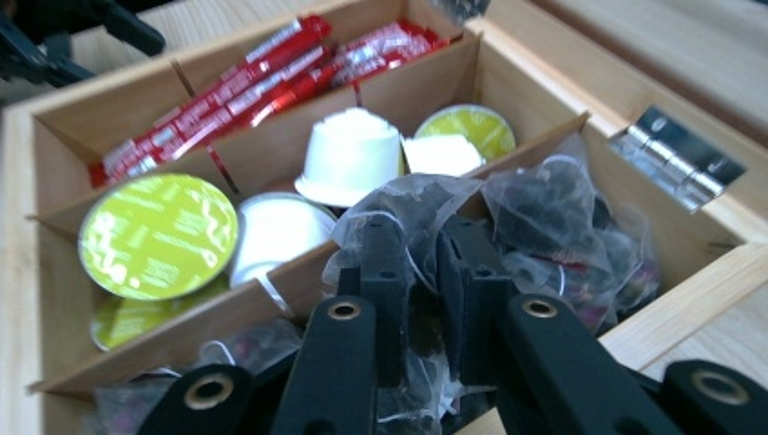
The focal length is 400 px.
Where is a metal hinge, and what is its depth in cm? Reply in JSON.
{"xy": [680, 164], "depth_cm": 14.1}
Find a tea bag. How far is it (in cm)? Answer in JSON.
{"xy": [412, 194], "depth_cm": 10.8}
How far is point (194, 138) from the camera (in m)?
0.19
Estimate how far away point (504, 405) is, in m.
0.07
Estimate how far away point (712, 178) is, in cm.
13.6
